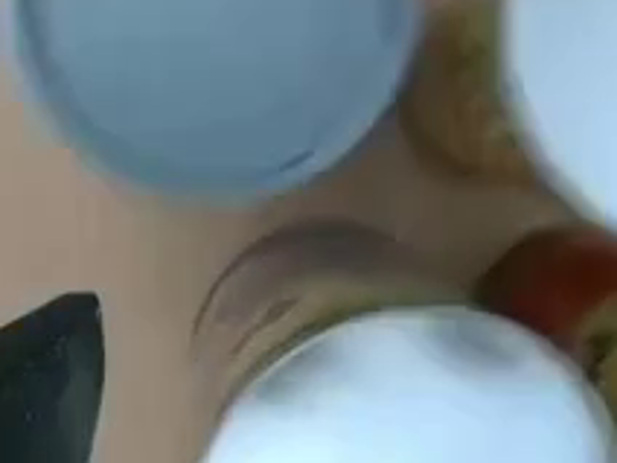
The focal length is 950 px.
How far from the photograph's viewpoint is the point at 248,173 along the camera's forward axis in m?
0.158

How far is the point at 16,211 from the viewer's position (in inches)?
9.43

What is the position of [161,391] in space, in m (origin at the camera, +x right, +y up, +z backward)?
(-0.038, -0.041, -0.249)

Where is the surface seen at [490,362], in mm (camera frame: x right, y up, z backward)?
(31, -22, -159)

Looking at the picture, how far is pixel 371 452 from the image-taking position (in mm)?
159

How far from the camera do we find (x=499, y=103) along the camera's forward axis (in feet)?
0.514

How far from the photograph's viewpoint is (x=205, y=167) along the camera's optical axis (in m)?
0.157

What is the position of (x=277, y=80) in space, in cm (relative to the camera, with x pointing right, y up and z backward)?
(-0.5, 2.6, -15.8)

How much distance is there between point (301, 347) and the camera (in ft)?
0.514

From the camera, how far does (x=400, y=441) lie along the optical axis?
16.0cm

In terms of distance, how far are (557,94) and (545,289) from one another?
0.078m

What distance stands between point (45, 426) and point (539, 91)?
0.308ft

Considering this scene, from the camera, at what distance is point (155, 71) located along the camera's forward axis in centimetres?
15.6

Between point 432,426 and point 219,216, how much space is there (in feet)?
0.335

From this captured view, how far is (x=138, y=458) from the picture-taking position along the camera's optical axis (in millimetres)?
250

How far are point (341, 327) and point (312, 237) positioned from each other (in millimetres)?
90

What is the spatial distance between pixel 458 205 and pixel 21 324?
0.563ft

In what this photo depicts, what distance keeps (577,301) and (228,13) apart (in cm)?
9.8
